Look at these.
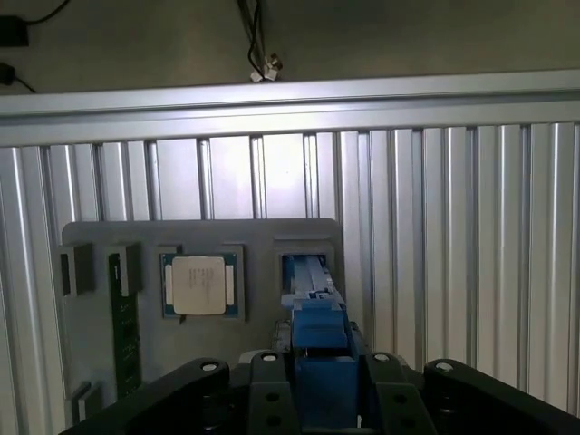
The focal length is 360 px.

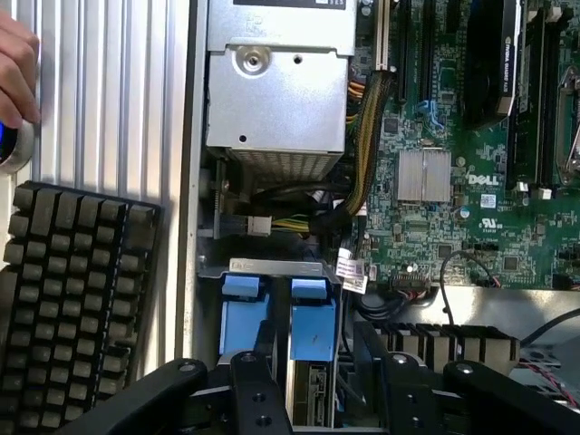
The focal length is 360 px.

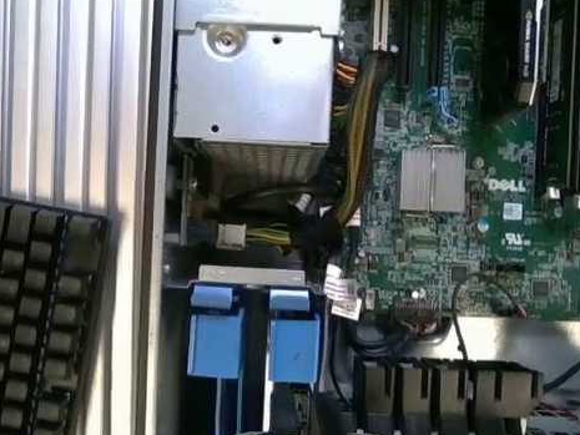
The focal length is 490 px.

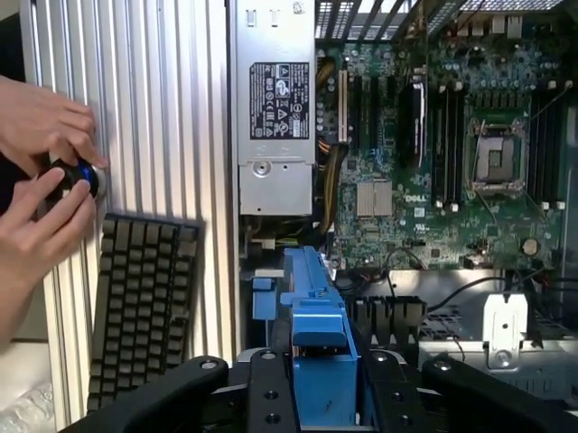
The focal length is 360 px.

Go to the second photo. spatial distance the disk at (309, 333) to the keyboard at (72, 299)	9.1 in
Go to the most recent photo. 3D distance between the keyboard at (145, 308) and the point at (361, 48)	16.9 in
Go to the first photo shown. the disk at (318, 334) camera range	4.8 in
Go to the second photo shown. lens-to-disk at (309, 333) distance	6.8 in
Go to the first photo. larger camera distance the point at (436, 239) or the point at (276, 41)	the point at (276, 41)
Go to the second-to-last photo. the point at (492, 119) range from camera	12.6 in
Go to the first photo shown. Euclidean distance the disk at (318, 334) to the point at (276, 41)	42.2 in
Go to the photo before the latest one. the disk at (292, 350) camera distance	8.0 in
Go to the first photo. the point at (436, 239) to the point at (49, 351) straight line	12.2 in
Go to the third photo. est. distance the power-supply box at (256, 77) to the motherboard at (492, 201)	8.7 in
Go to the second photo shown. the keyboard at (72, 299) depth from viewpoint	11.8 in
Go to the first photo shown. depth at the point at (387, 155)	10.4 in
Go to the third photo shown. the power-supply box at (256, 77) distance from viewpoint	7.9 in
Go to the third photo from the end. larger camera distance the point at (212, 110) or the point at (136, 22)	the point at (136, 22)
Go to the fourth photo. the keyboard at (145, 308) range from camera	18.0 in
